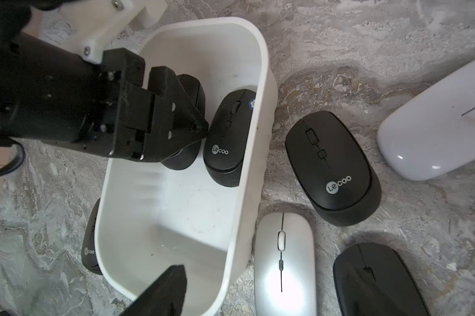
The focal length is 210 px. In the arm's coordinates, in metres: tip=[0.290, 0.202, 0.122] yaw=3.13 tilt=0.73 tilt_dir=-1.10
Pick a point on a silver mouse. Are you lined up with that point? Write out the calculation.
Silver mouse: at (282, 263)
Going straight down, the gripper lands at: (306, 238)
Offset right in the image ≈ -0.021 m
Offset up in the image ≈ -0.021 m
Image right, in the arm's axes = (cos(yaw), sin(yaw)) = (cos(3.13), sin(3.13)) = (-1.000, 0.012)
Image up, in the arm's axes = (-sin(yaw), cos(yaw)) = (-0.012, -1.000)
Move = offset right × image right + offset up × image up = -0.021 × (-1.000, 0.012) + (-0.021) × (-0.012, -1.000) = (0.021, 0.021) m
Target = tip + move = (0.290, 0.202) + (0.021, 0.021) = (0.311, 0.223) m
Length of the move = √(0.021² + 0.021²) = 0.030 m
Lined up (within 0.02 m)? 0.030 ≥ 0.02, so no
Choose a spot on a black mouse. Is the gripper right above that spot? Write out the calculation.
Black mouse: at (181, 160)
Going straight down, the gripper lands at: (306, 238)
Offset right in the image ≈ -0.134 m
Offset up in the image ≈ 0.069 m
Image right, in the arm's axes = (cos(yaw), sin(yaw)) = (cos(3.13), sin(3.13)) = (-1.000, 0.012)
Image up, in the arm's axes = (-sin(yaw), cos(yaw)) = (-0.012, -1.000)
Move = offset right × image right + offset up × image up = -0.134 × (-1.000, 0.012) + 0.069 × (-0.012, -1.000) = (0.133, -0.071) m
Target = tip + move = (0.290, 0.202) + (0.133, -0.071) = (0.423, 0.131) m
Length of the move = √(0.133² + (-0.071)²) = 0.151 m
Lined up (within 0.02 m)? 0.151 ≥ 0.02, so no
